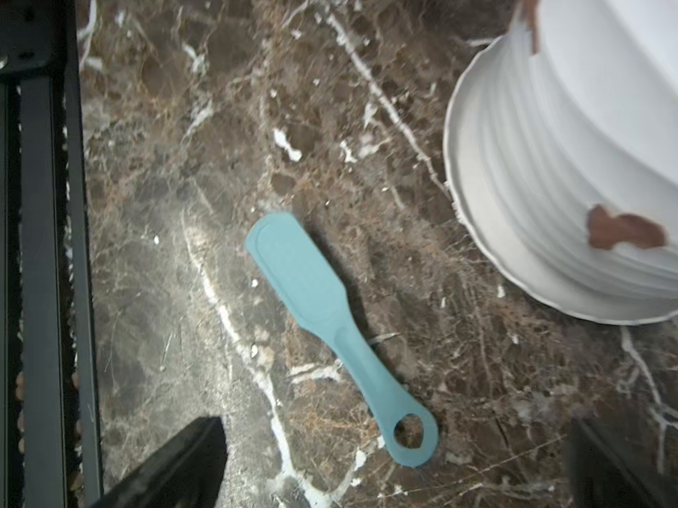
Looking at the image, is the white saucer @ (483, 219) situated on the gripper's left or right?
right
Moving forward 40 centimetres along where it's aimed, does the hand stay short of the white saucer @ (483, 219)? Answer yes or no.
no
